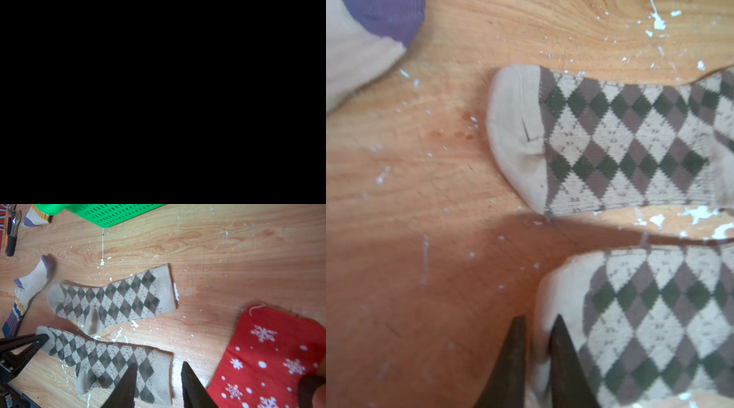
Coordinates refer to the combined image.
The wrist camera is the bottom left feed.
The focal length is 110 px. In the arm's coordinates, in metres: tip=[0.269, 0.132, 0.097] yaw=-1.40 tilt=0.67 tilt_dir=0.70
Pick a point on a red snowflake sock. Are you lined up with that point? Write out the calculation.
Red snowflake sock: at (273, 354)
Going straight down, the gripper lands at: (180, 345)
Offset right in the image: about 0.106 m
Offset up in the image: about 0.002 m
Image right, in the arm's axes = (cos(yaw), sin(yaw)) = (cos(-1.40), sin(-1.40)) = (0.170, -0.985)
Image up, in the arm's axes = (-sin(yaw), cos(yaw)) = (0.985, 0.170)
Move = offset right * image right + offset up * image up = 0.106 * (0.170, -0.985) + 0.002 * (0.985, 0.170) = (0.020, -0.104) m
Target = tip + move = (0.269, 0.132) + (0.020, -0.104) = (0.289, 0.028) m
Distance to move = sqrt(0.020^2 + (-0.104)^2) = 0.106 m
Lined up (within 0.02 m)? 0.106 >= 0.02, so no
